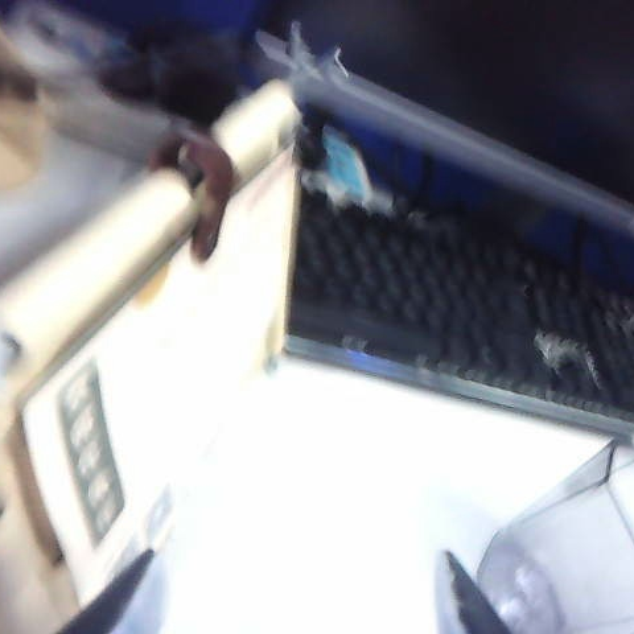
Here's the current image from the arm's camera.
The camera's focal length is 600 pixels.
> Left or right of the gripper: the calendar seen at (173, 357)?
Left, as far as I can tell.
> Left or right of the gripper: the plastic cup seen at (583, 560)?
Right, as far as I can tell.
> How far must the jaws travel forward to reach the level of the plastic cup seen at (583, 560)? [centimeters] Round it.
Roughly 12 cm ahead of the tips.
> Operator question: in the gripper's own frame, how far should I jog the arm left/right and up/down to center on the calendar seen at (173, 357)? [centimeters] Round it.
You'd move 5 cm left and 2 cm down.
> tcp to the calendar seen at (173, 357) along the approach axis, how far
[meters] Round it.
The calendar seen at (173, 357): 0.09 m.
